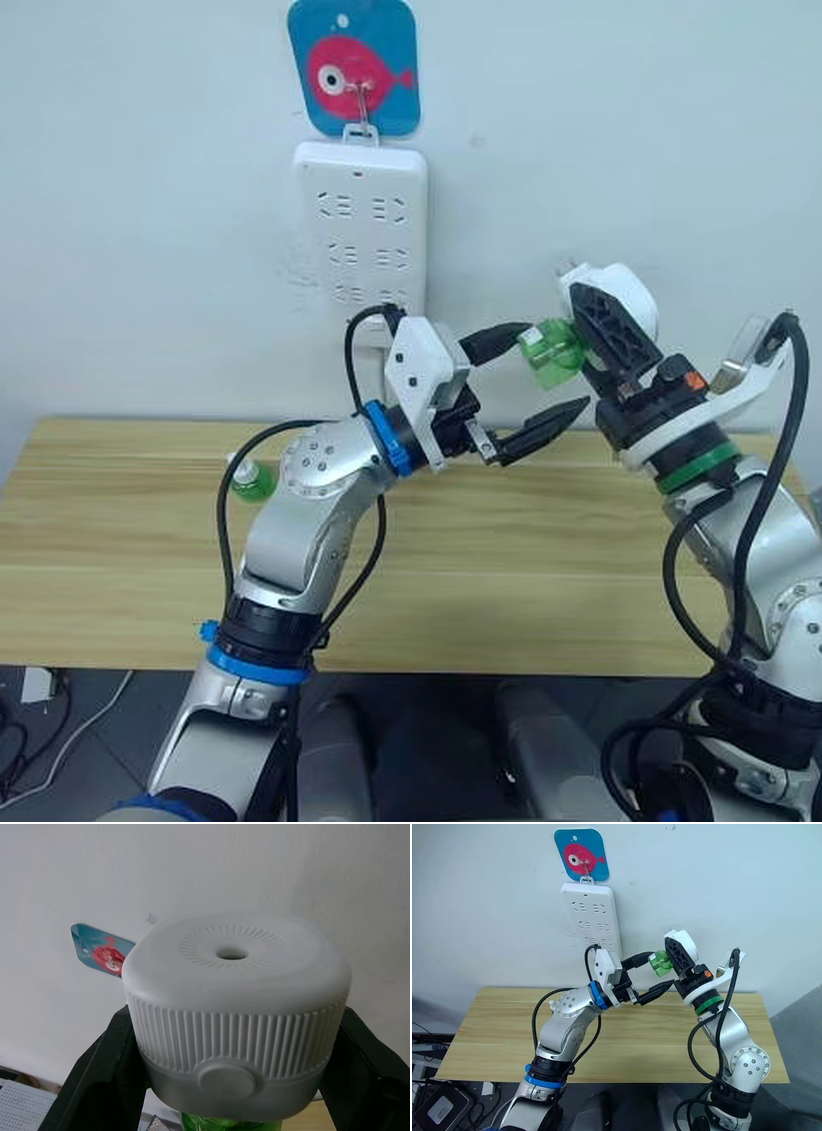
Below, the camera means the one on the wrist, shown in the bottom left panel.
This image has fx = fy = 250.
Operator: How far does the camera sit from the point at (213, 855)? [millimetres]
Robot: Its depth is about 163 millimetres.
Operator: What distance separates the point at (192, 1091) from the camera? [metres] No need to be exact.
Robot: Depth: 0.06 metres.
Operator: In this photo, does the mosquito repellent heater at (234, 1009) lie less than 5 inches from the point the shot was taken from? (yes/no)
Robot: yes
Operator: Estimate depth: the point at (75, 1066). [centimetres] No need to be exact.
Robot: Somewhere near 6 centimetres.
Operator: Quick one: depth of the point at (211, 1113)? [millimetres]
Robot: I'd estimate 68 millimetres.
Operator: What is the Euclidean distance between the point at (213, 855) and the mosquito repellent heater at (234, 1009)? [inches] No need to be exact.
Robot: Straight line: 5 inches.
